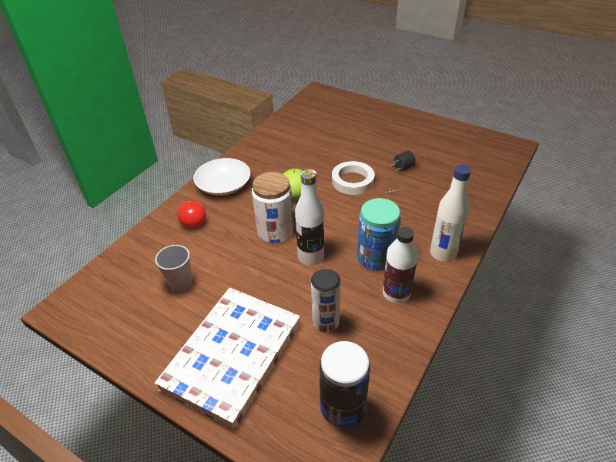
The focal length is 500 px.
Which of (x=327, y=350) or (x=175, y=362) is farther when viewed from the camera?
(x=175, y=362)

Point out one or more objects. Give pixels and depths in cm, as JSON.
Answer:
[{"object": "bottle", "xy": [451, 217], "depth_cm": 101.2}, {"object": "jar", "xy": [272, 206], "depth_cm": 107.3}, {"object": "book", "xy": [229, 357], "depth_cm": 91.1}]

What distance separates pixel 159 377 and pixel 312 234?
0.40 m

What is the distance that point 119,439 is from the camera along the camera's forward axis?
1.55 metres

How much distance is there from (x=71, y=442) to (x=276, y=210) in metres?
1.07

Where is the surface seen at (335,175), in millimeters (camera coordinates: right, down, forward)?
(71, -145, 1296)

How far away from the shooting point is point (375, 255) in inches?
41.25

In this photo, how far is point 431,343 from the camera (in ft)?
3.13

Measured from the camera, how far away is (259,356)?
0.91 metres

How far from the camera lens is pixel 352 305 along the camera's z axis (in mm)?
1023

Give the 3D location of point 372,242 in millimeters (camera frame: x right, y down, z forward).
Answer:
(132, 24, 1026)

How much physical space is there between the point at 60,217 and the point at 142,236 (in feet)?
4.45

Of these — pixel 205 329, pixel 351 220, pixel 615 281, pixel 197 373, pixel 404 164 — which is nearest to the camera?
pixel 197 373

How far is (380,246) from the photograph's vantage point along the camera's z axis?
1.03m

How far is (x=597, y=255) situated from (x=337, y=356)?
5.657 feet

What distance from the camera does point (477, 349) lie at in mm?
1752

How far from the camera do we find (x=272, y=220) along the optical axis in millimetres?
1101

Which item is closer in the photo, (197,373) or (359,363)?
(359,363)
